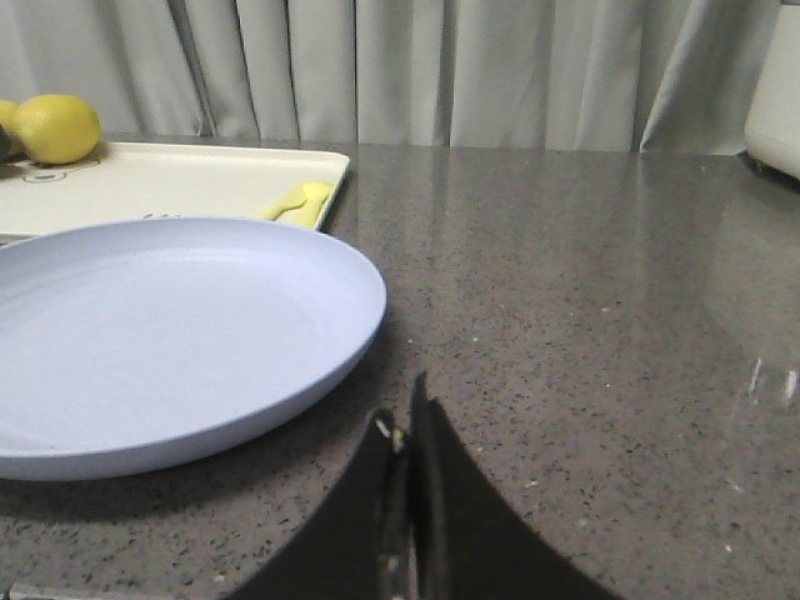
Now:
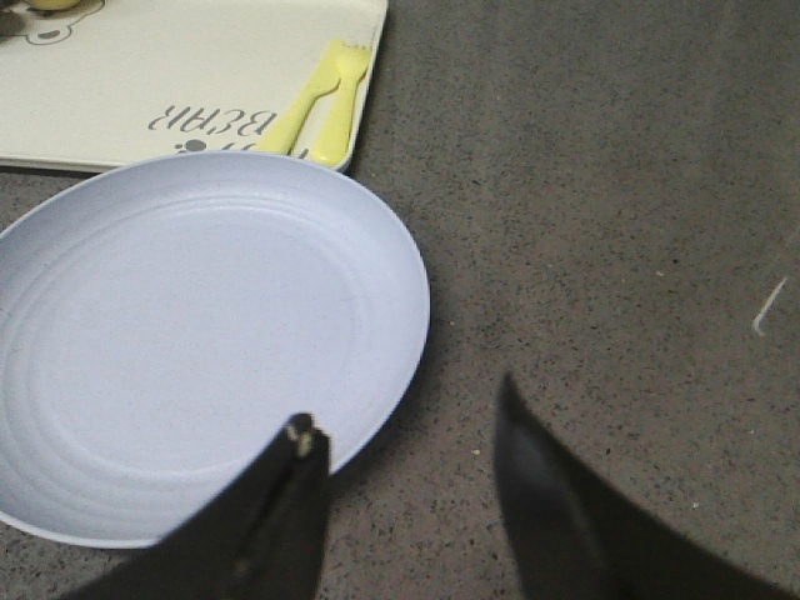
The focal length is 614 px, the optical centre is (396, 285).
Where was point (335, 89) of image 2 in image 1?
[301, 205]
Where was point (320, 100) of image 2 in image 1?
[287, 212]
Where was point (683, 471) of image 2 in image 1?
[653, 439]
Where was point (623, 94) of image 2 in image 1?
[554, 212]
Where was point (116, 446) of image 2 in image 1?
[45, 430]
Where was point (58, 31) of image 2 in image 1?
[53, 175]
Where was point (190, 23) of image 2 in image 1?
[176, 173]
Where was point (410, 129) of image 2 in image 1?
[369, 229]
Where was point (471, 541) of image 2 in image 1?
hidden
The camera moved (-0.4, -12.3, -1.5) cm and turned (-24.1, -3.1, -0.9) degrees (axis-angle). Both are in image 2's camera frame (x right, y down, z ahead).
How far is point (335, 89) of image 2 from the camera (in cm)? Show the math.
Same point in image 1: (301, 205)
Lens distortion: small
Corrected for the turn = (301, 205) rotated by (24.1, 3.1, 0.9) degrees = (326, -91)
Disparity in y = -91 − 89 = -180 px
Pixels from centre = -91 − 285 = -376 px
Depth = (focal length × move down − pixels from centre × move ahead) ÷ disparity = (614 × (-12.3) − (-376) × (-1.5)) ÷ (-180) = (-7552.2 − 564) ÷ (-180) = -8116.2 ÷ (-180) = 45.1 cm
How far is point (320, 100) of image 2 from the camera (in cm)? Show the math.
Same point in image 1: (287, 212)
Lens distortion: small
Corrected for the turn = (287, 212) rotated by (24.1, 3.1, 0.9) degrees = (311, -82)
Disparity in y = -82 − 100 = -182 px
Pixels from centre = -82 − 285 = -367 px
Depth = (focal length × move down − pixels from centre × move ahead) ÷ disparity = (614 × (-12.3) − (-367) × (-1.5)) ÷ (-182) = (-7552.2 − 550.5) ÷ (-182) = -8102.7 ÷ (-182) = 44.5 cm
